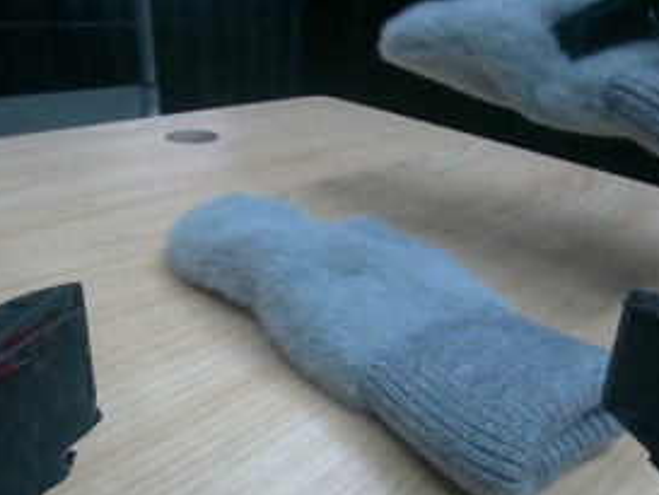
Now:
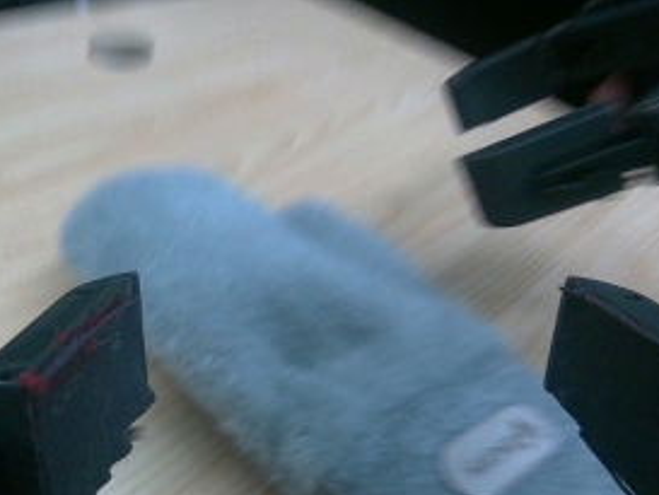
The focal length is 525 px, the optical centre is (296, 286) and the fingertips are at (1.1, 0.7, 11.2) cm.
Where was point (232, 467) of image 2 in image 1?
[289, 369]
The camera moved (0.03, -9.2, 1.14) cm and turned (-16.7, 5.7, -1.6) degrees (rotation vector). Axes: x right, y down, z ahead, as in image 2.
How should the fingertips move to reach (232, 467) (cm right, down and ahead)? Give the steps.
Match in image 1: (289, 369)
Lens distortion: small
With the camera's turn undone = (289, 369) rotated by (16.7, -5.7, 1.6) degrees = (236, 214)
Parallax in y = 214 - 467 = -253 px
Pixels from centre = 214 - 286 = -72 px
Depth = (focal length × move down - pixels from centre × move ahead) / parallax = (525 × (-9.2) - (-72) × 1.14) / (-253) = (-4830 - (-82.08)) / (-253) = -4747.92 / (-253) = 18.8 cm
Right of the camera = (x - centre x) × depth / focal length = (232 - 296) × 18.8 / 525 = -2.3 cm
Down from the camera = (y - centre y) × depth / focal length = (467 - 286) × 18.8 / 525 = 6.5 cm
From the fingertips = (right, down, depth) - fingertips = (-2.3, 6.5, 18.8) - (1.1, 0.7, 11.2) = (-3.4, 5.8, 7.6) cm
Is that point where the fingertips would close? no
